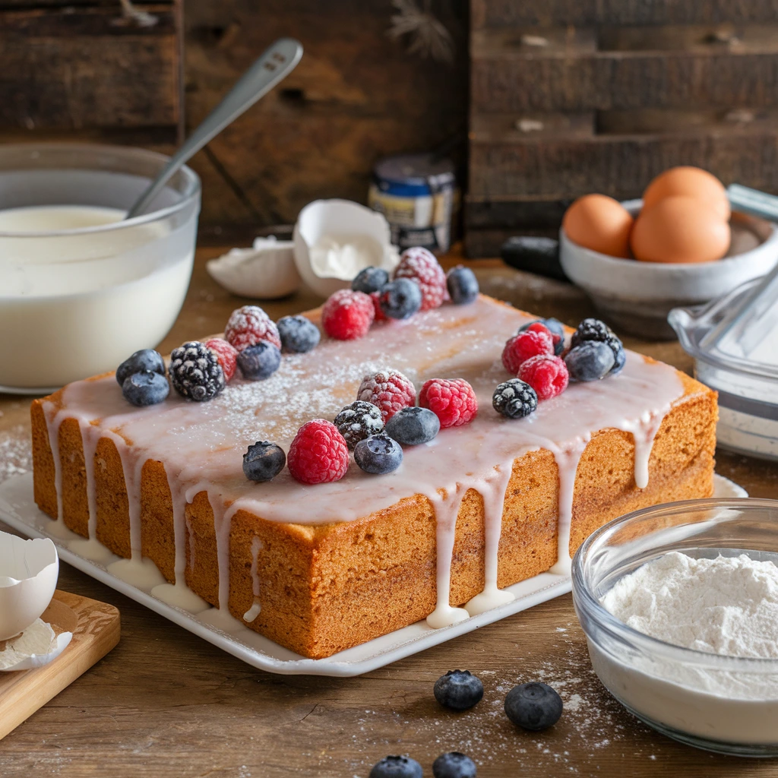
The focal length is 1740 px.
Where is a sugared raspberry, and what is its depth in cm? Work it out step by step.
Position in the image: (424, 276)
Endpoints: (407, 248), (441, 303)
Span in pixels = √((441 - 407)² + (303 - 248)²) = 65 px
Physical span ≈ 2.8 cm
Depth = focal length × physical span / span in pixels = 1740 × 2.8 / 65 = 75.0 cm
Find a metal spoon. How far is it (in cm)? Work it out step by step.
Position in the image: (229, 109)
Endpoints: (124, 217), (297, 41)
Span in pixels = √((297 - 124)² + (217 - 41)²) = 247 px
Physical span ≈ 11.3 cm
Depth = focal length × physical span / span in pixels = 1740 × 11.3 / 247 = 79.6 cm
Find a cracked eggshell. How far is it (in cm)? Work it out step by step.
Position in the image: (344, 227)
Endpoints: (294, 250), (390, 232)
Span in pixels = √((390 - 294)² + (250 - 232)²) = 98 px
Physical span ≈ 4.9 cm
Depth = focal length × physical span / span in pixels = 1740 × 4.9 / 98 = 87.0 cm
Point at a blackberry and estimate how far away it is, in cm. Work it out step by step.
Position in the image: (196, 371)
Endpoints: (181, 346), (212, 399)
Span in pixels = √((212 - 181)² + (399 - 346)²) = 61 px
Physical span ≈ 2.3 cm
Depth = focal length × physical span / span in pixels = 1740 × 2.3 / 61 = 65.6 cm
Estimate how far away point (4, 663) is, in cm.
57.9
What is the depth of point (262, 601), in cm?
60.5
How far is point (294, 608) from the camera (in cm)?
59.7
